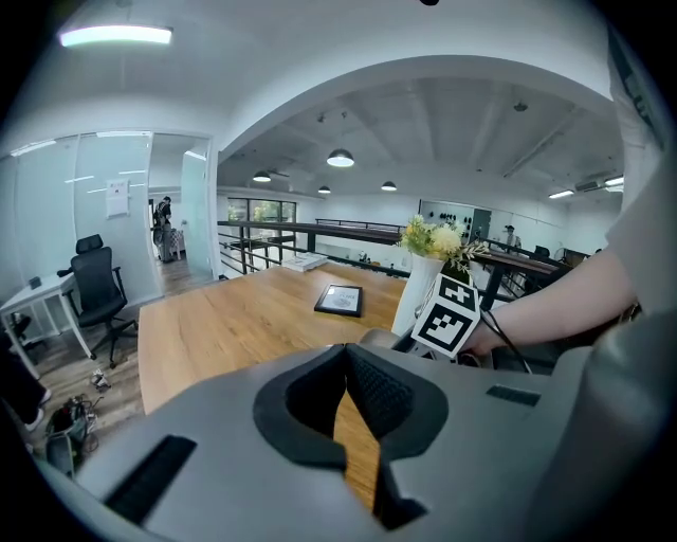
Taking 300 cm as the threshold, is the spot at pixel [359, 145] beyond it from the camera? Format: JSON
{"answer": true}
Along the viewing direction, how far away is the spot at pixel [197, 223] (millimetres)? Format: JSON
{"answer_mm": 2088}
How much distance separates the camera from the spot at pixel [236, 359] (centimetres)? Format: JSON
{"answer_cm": 29.9}
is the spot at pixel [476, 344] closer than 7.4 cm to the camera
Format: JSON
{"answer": false}
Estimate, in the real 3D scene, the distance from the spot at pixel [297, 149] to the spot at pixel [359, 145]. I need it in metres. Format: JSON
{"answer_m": 1.933}
